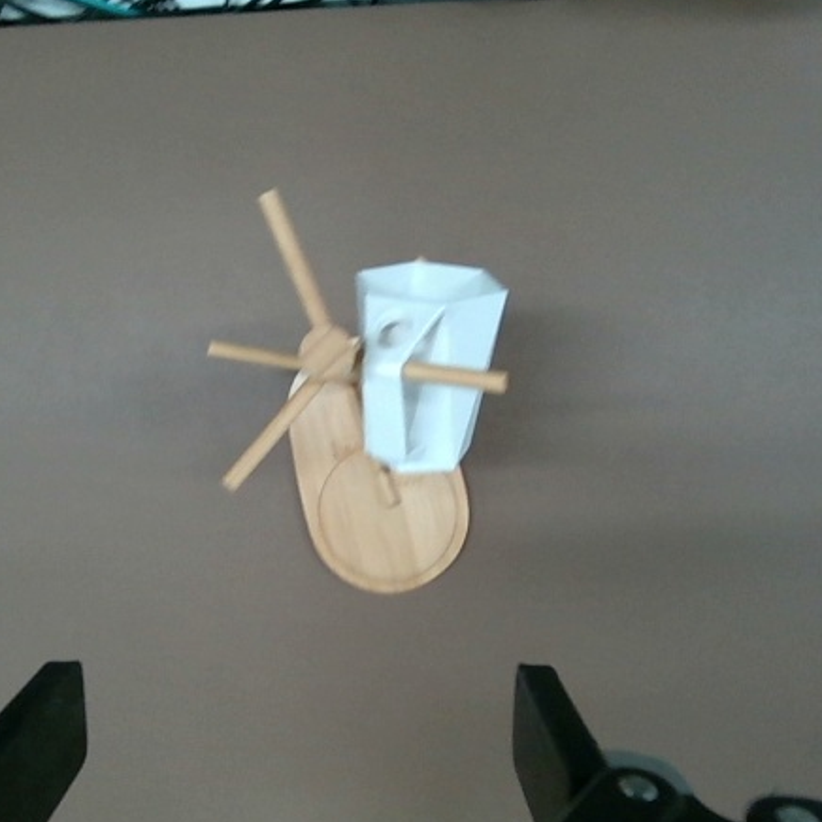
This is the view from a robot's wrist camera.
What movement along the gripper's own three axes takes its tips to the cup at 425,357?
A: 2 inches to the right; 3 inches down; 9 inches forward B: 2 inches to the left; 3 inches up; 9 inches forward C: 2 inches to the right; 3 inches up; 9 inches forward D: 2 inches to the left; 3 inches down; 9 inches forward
C
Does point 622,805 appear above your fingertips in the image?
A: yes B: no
B
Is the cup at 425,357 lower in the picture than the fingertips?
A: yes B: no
B
